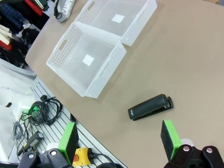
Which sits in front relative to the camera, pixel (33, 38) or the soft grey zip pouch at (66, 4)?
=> The soft grey zip pouch at (66, 4), it seems.
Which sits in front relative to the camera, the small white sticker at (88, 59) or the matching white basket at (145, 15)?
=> The matching white basket, it seems.
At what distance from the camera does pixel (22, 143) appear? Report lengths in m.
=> Looks like 0.882 m.
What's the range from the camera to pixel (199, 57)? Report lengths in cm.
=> Pixel (199, 57) sits about 39.8 cm away.
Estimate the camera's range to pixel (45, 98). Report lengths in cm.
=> Around 86.8 cm.
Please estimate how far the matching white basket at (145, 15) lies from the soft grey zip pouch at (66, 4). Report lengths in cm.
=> That's roughly 53.2 cm.
